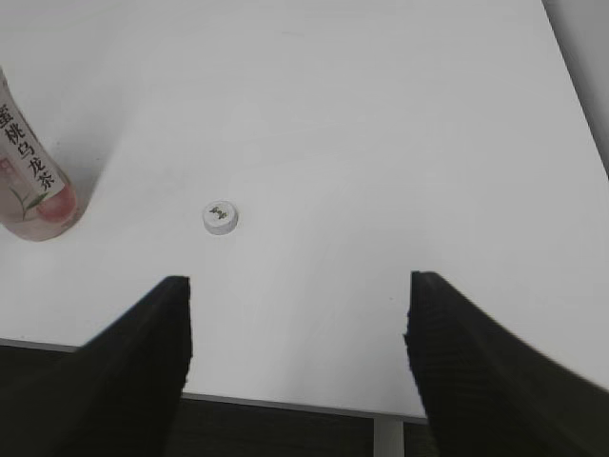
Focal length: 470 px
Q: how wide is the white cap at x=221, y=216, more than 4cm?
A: no
